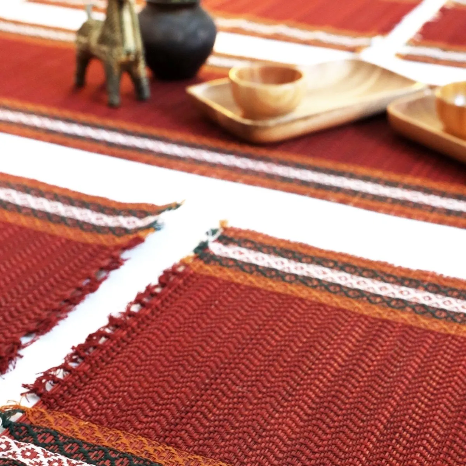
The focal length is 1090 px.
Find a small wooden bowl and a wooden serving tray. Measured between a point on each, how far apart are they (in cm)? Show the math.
Small wooden bowl: at (267, 90), depth ≈ 111.8 cm
Wooden serving tray: at (319, 102), depth ≈ 121.7 cm
Difference in the image plane ≈ 6.0 cm
Depth difference = 121.7 - 111.8 = 9.9 cm
Distance = √(difference in the image plane² + depth difference²) = √(6.0² + 9.9²) = 11.6 cm
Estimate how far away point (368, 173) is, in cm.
110.3
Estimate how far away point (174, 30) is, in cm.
127.8
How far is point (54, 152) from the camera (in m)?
1.14
